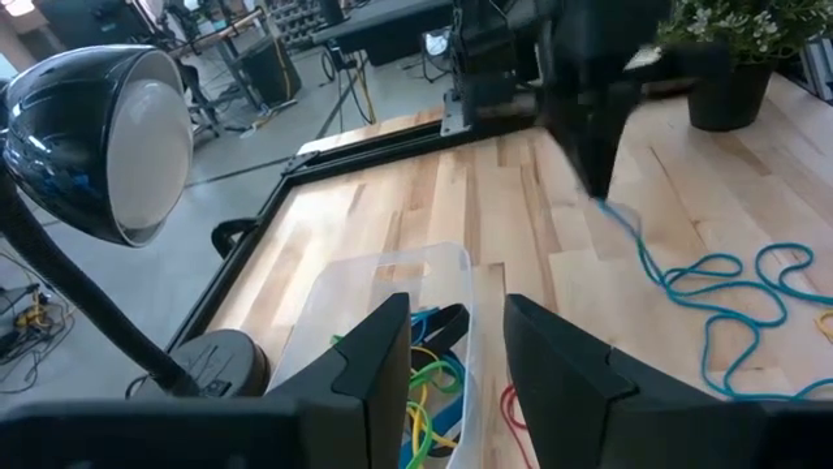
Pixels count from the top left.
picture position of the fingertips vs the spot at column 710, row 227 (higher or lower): Lower.
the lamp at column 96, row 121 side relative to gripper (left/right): Left.
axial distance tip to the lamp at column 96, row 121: 13.2 centimeters.
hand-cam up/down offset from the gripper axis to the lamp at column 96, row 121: Up 3.8 centimeters.
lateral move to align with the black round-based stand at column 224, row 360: Left 20.0 centimeters.
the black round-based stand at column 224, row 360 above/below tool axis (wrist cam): Down 19.3 centimeters.
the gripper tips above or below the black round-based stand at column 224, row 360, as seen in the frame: Above.
